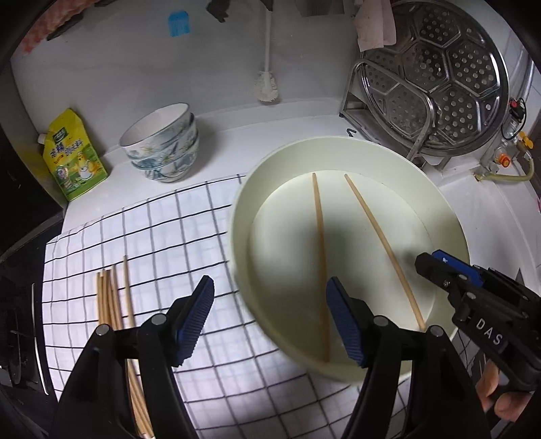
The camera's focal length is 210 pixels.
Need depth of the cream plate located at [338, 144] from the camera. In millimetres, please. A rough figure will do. 261 mm.
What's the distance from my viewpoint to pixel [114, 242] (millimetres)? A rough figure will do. 248 mm.
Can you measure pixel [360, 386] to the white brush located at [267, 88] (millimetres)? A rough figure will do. 487 mm.
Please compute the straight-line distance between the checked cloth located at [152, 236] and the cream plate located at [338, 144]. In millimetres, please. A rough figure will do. 290 mm.
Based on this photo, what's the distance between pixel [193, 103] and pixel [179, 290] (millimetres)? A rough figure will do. 325 mm.
